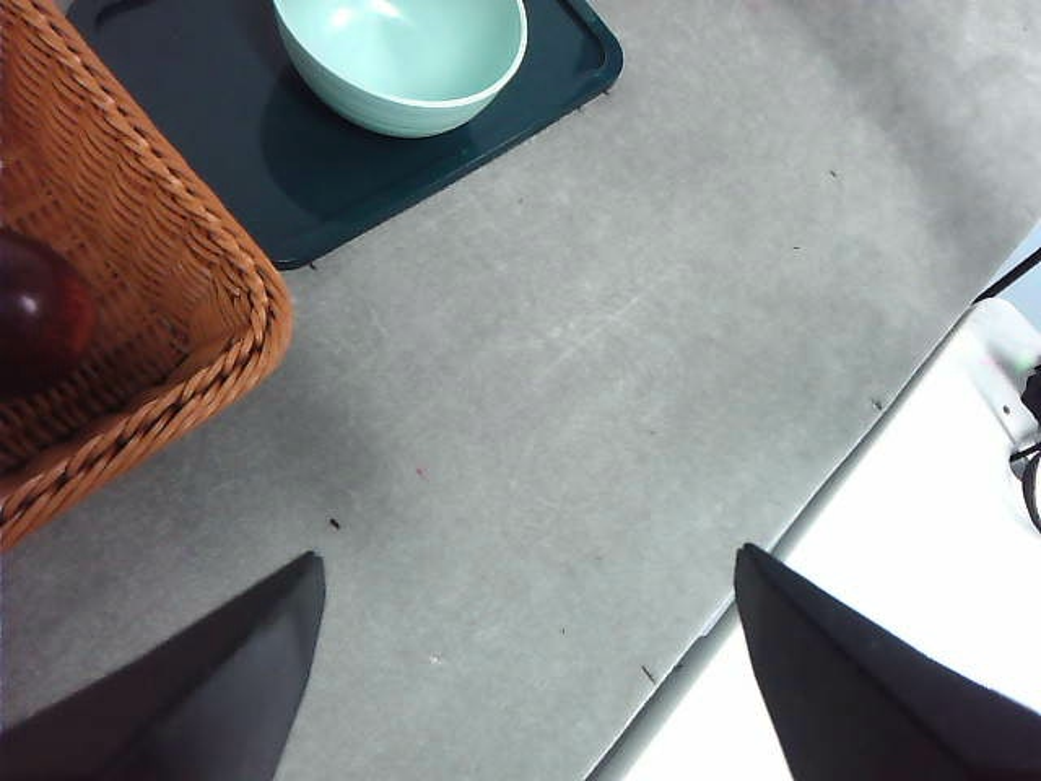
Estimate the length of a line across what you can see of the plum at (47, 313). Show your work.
Real span ≈ 4.9 cm
Edge pixels: (47, 246), (47, 386)
Span in the image = 386 - 246 = 140 px
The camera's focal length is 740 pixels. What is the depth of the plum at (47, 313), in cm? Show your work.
Depth = focal length * real span / span in the image = 740 * 4.9 / 140 = 25.9 cm
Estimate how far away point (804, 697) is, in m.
0.097
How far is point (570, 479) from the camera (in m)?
0.361
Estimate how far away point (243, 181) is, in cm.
34.9
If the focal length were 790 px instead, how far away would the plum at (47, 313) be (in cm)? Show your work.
Depth = focal length * real span / span in the image = 790 * 4.9 / 140 = 27.7 cm
